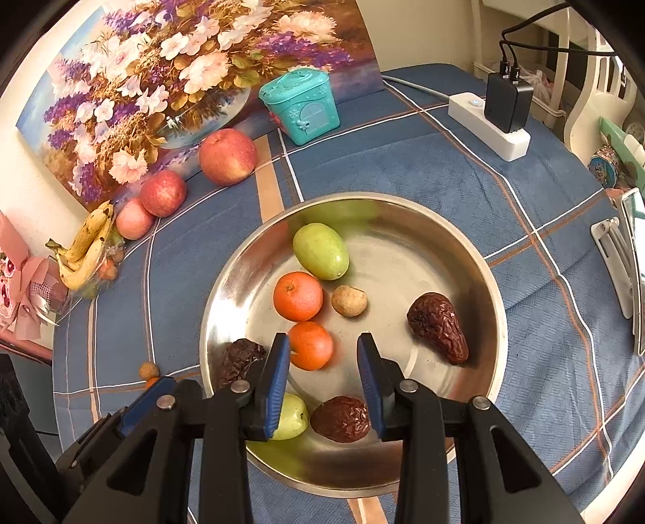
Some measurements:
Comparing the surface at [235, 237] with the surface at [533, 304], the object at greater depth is the surface at [235, 237].
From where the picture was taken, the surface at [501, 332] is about twelve centimetres away.
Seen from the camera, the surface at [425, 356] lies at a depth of sixteen centimetres.
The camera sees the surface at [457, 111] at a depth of twenty-three centimetres.
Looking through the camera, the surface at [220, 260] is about twenty-five centimetres away.
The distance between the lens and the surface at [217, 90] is twenty-six centimetres.
